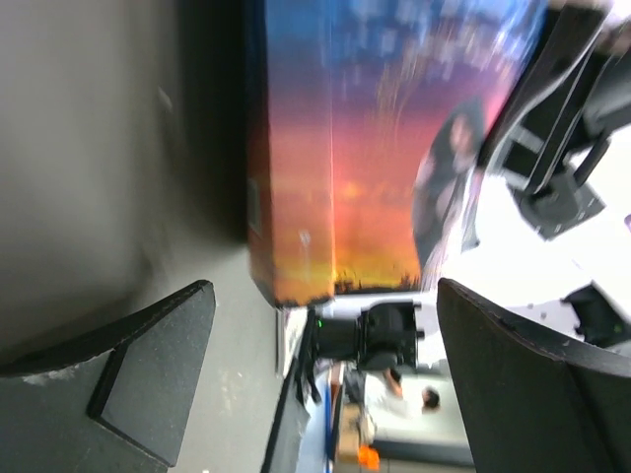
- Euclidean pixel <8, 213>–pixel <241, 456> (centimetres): 24
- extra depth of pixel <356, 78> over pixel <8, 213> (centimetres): 6
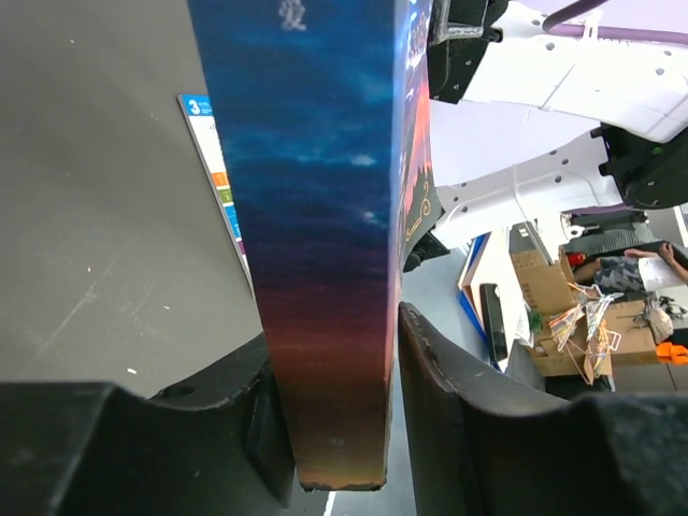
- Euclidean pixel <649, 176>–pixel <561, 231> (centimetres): 118
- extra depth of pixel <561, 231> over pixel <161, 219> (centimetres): 104
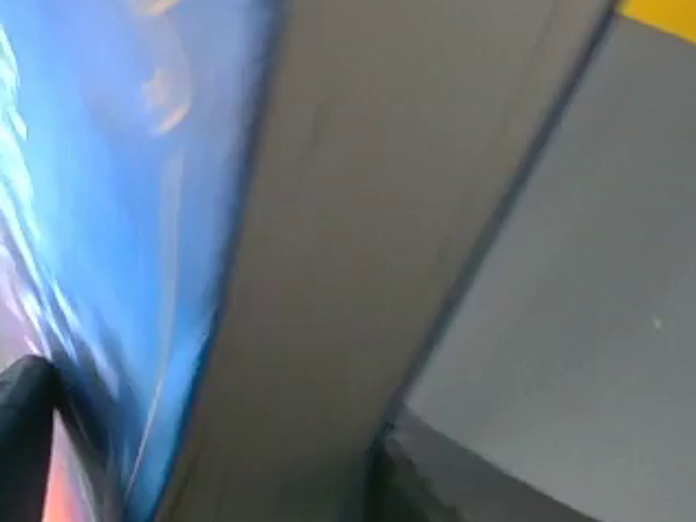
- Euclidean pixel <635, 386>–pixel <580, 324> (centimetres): 7
